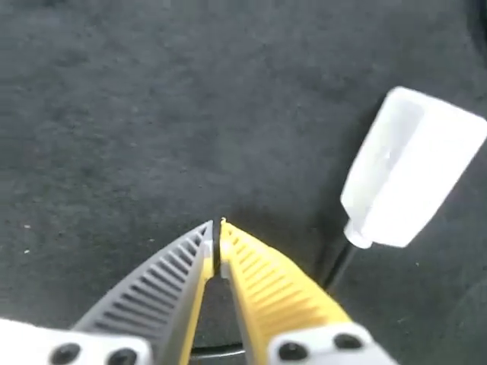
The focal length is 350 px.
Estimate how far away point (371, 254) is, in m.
0.15
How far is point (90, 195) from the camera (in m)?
0.14
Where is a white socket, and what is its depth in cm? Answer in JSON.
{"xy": [411, 179], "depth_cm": 10.8}
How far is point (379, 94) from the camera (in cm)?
12.5
